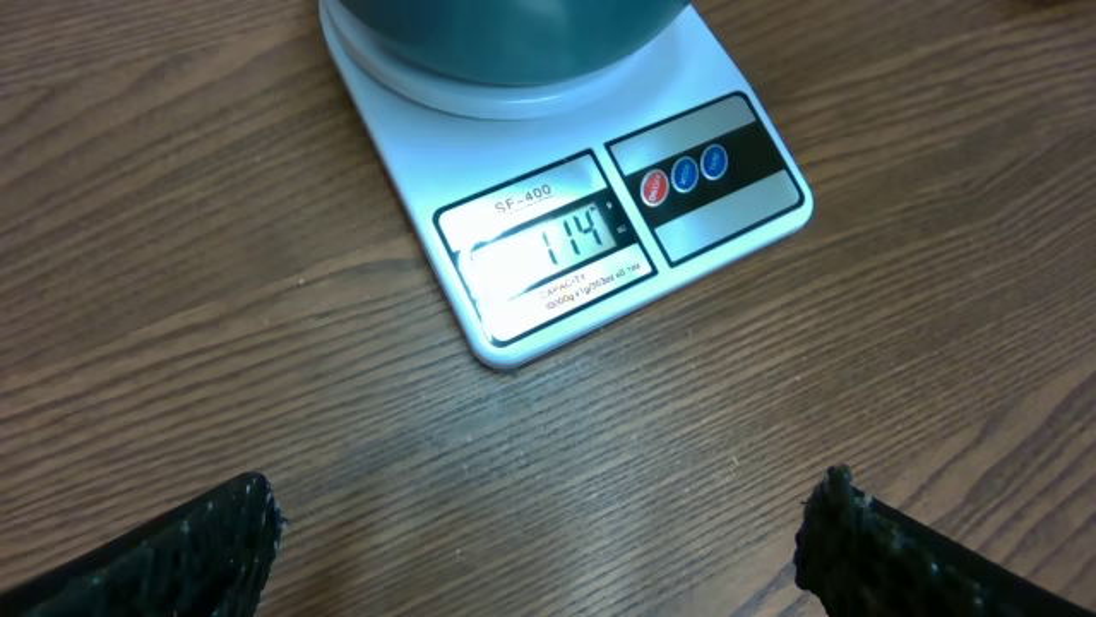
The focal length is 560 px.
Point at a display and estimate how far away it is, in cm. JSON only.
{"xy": [519, 259], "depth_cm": 20.3}
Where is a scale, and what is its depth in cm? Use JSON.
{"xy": [595, 185], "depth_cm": 21.4}
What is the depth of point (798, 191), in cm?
22.6
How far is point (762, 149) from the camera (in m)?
0.228
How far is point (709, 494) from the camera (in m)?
0.201
